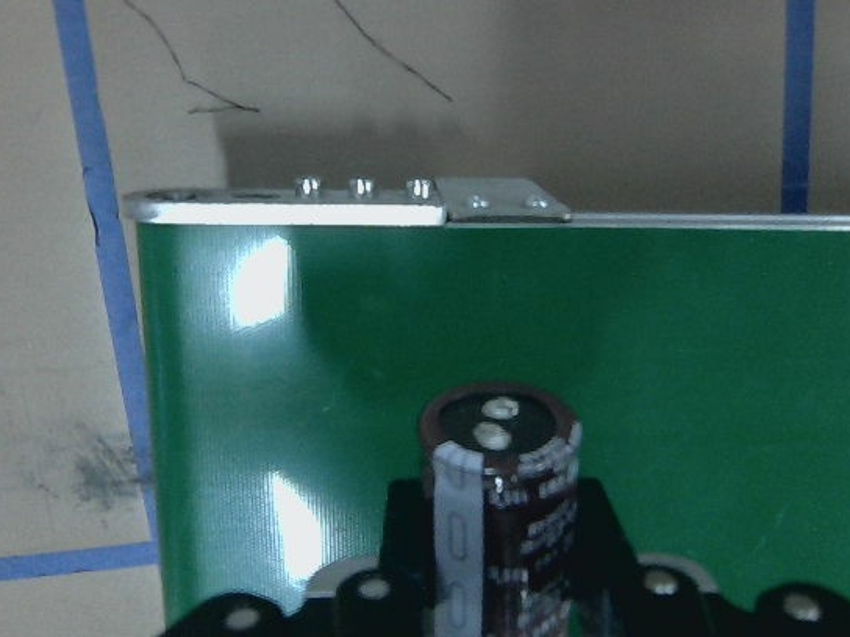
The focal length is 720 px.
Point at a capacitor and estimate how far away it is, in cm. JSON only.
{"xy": [500, 441], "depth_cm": 13.8}
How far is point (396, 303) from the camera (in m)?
0.190
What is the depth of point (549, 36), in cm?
24.3
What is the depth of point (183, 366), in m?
0.189
